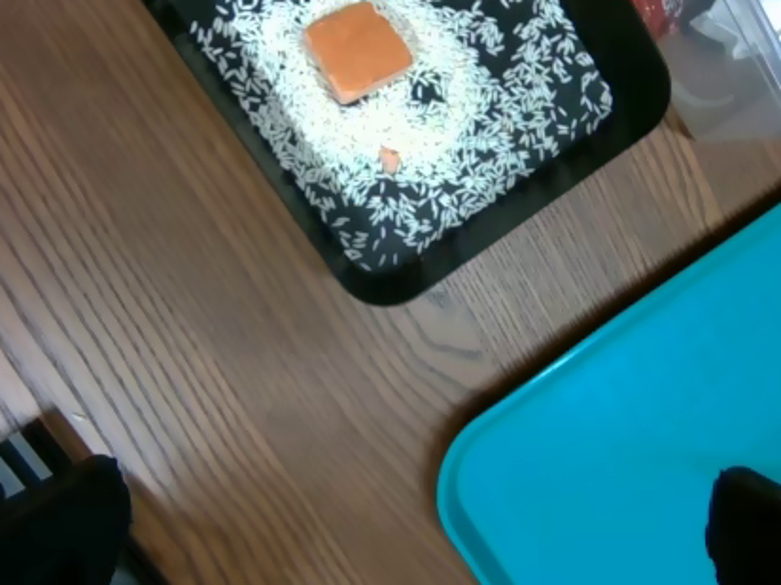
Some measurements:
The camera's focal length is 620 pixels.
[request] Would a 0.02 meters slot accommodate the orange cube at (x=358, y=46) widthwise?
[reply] nope
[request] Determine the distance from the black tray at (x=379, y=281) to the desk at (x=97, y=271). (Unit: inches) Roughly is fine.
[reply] 5 inches
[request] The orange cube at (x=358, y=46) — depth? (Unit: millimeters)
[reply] 281 millimeters
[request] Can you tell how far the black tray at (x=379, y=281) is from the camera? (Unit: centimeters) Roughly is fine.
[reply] 32 centimeters
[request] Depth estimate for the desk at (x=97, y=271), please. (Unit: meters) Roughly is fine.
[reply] 0.30 meters
